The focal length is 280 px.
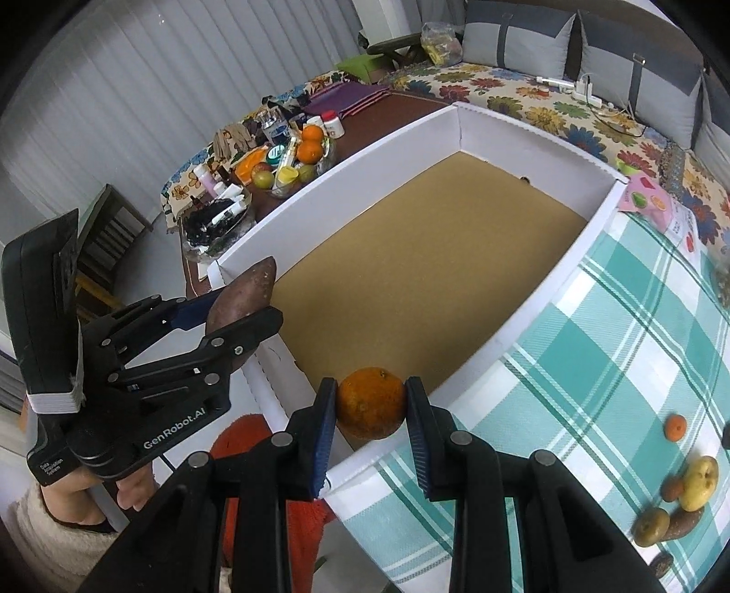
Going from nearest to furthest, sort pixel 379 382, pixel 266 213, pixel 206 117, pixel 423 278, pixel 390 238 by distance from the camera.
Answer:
1. pixel 379 382
2. pixel 423 278
3. pixel 390 238
4. pixel 266 213
5. pixel 206 117

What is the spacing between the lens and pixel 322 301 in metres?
0.370

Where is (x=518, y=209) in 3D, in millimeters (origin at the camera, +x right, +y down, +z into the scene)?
(217, -151, 348)

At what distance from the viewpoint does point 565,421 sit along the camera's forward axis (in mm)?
224

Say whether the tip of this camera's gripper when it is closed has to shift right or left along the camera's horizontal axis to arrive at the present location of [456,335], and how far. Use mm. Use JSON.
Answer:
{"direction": "right", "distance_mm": 95}

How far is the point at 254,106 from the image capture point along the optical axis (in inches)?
78.76

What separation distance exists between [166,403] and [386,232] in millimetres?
355

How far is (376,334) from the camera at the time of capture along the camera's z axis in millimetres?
328

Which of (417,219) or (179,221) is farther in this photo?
(179,221)

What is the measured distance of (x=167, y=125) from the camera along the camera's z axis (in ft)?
5.257

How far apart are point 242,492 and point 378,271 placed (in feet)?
1.080

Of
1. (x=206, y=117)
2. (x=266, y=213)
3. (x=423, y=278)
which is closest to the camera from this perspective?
(x=423, y=278)

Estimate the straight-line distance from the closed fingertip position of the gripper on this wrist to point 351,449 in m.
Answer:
0.186

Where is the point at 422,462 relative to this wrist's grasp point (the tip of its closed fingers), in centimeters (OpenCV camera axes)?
(1.5, 0.8, -5.4)

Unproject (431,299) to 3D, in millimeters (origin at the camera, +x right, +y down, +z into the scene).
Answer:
(74, -16, 327)

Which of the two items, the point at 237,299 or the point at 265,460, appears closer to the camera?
the point at 265,460

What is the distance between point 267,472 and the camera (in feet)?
0.213

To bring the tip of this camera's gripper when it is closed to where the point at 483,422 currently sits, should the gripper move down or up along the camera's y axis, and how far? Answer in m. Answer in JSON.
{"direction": "down", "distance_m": 0.074}

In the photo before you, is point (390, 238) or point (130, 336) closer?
point (130, 336)

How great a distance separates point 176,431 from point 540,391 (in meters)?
0.305

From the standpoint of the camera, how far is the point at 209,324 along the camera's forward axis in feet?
0.508

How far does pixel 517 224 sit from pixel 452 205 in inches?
3.98

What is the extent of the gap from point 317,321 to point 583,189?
1.357 ft

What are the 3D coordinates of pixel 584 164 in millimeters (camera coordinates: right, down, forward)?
(283, -196, 249)

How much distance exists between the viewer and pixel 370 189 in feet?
1.315

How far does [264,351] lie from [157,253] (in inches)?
87.19

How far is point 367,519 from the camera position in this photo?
0.239 metres
